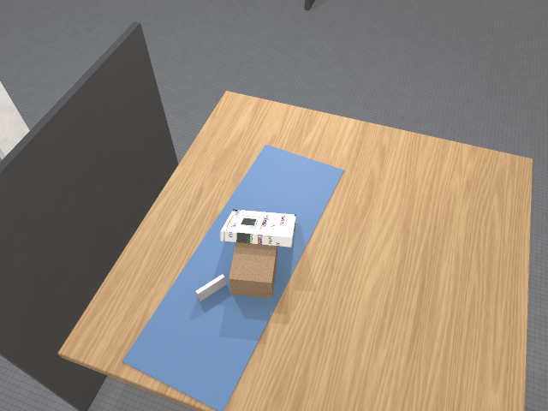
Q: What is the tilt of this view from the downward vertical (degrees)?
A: 37
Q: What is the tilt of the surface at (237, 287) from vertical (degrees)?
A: 0
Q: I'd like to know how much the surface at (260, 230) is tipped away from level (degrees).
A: 33
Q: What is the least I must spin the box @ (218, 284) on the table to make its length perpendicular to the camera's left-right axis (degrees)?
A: 55
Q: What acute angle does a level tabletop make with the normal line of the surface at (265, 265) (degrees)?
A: 90
